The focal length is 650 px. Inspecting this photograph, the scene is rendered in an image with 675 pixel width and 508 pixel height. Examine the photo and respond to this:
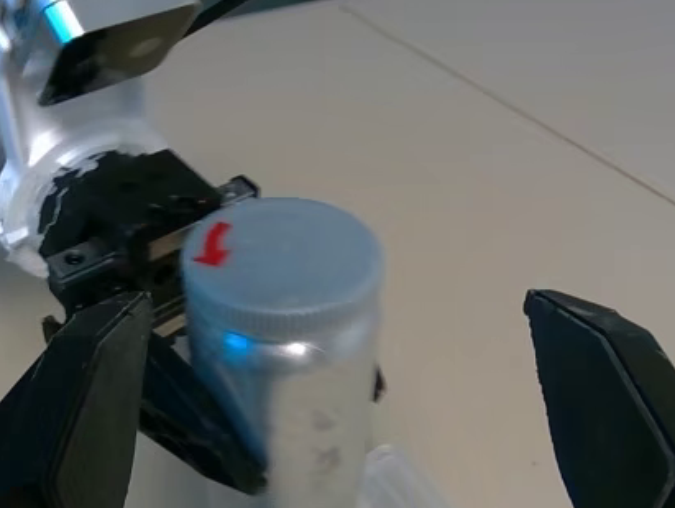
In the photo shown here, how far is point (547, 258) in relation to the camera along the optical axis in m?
0.41

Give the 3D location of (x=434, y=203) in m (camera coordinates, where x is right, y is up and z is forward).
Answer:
(0.065, 0.034, 0.445)

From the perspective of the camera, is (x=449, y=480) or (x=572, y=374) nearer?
(x=572, y=374)

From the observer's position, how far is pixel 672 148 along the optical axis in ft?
1.68

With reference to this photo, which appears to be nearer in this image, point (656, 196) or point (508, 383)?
point (508, 383)

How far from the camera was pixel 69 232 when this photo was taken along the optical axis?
0.576ft

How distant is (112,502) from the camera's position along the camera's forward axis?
3.54 inches

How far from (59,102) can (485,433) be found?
230 millimetres

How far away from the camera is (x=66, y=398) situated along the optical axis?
0.08 metres

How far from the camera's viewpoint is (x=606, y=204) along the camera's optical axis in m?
0.45

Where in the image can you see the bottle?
(284, 327)

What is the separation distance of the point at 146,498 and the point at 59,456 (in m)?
0.22

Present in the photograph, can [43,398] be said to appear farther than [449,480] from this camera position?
No

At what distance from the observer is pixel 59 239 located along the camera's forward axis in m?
0.18

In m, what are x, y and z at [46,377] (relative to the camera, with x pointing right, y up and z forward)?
(-0.040, -0.017, 0.086)

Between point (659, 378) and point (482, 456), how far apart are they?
0.22 m

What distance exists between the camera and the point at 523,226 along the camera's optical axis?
16.96 inches
